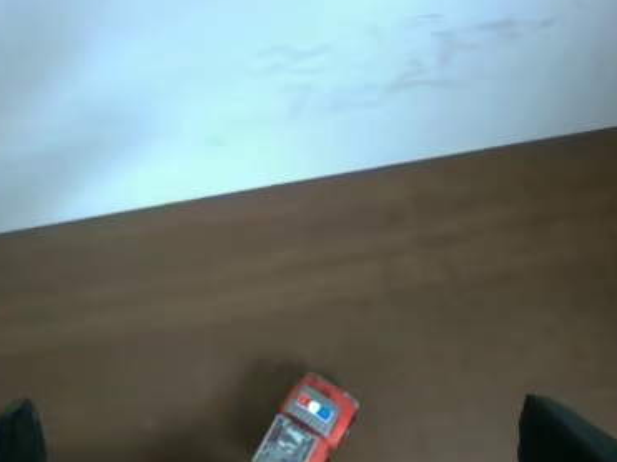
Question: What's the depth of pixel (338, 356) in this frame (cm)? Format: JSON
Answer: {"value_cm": 53.9}

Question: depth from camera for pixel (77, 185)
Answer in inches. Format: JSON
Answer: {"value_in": 22.4}

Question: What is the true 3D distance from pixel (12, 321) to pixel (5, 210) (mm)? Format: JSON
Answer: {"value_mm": 126}

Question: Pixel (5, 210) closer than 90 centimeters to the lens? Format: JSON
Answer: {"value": true}

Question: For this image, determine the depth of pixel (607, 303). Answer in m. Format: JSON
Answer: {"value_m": 0.557}

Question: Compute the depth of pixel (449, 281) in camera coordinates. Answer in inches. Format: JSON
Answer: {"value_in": 22.5}

